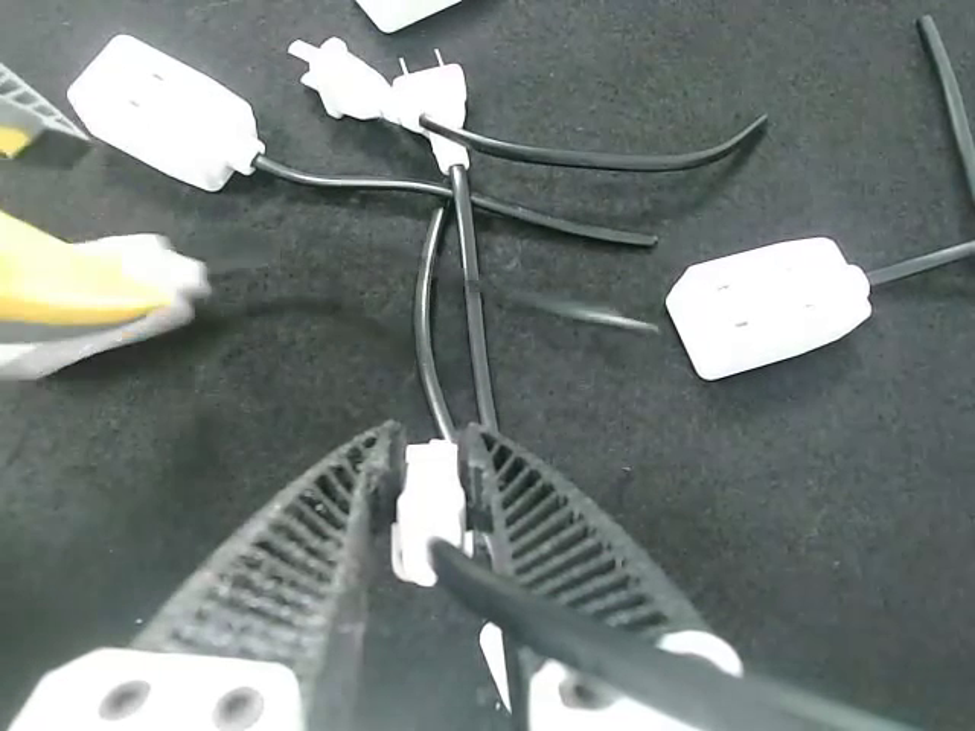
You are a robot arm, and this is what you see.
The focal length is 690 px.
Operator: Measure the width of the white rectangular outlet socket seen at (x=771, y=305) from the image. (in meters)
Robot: 0.032
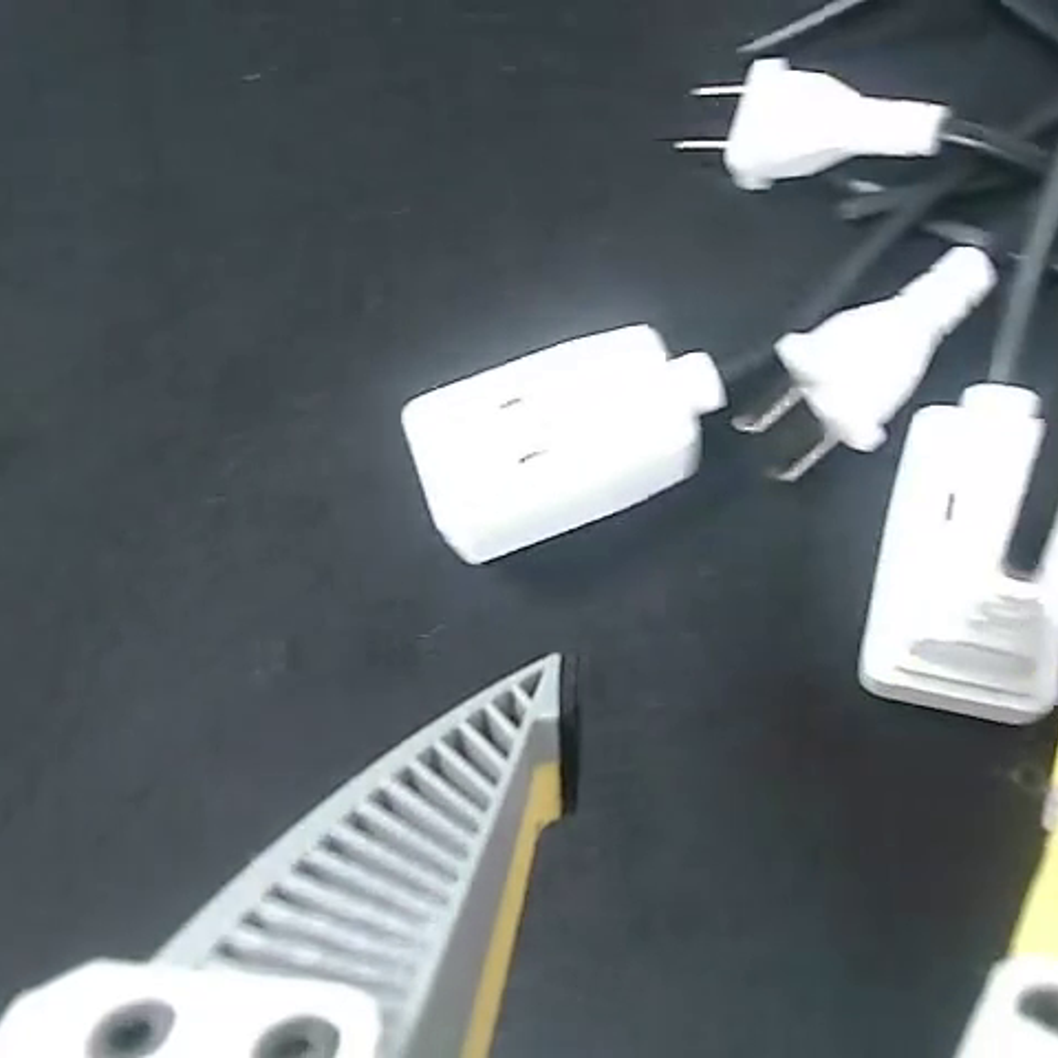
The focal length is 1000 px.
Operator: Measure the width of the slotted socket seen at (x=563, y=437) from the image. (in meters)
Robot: 0.032
